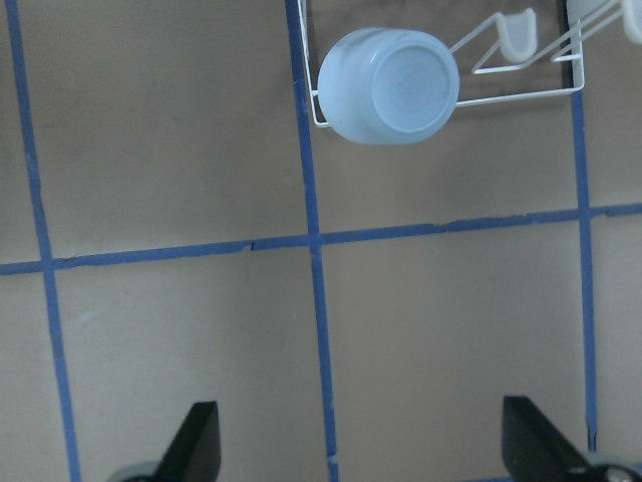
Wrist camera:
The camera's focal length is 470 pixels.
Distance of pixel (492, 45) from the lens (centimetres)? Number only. 39.9
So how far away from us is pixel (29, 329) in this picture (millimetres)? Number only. 419
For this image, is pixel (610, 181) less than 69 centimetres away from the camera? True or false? True
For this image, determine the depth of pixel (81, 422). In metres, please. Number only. 0.427
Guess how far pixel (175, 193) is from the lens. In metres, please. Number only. 0.409
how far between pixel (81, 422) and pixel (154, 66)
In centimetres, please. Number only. 32.6
